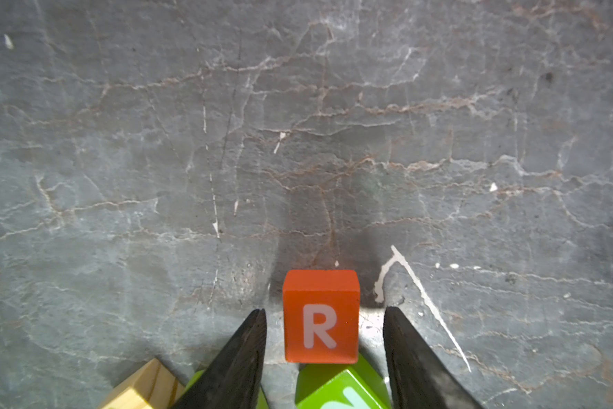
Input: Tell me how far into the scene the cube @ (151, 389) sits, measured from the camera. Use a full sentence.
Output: The picture puts the cube @ (151, 389) at a depth of 10.0 cm.
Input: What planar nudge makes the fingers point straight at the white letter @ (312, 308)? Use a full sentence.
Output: To center the white letter @ (312, 308) on the tool axis, the gripper moves 0.5 cm left and 1.5 cm up.
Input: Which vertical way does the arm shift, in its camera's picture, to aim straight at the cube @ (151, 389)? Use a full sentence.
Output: Aiming the end effector at the cube @ (151, 389) requires, in the camera image, a move down.
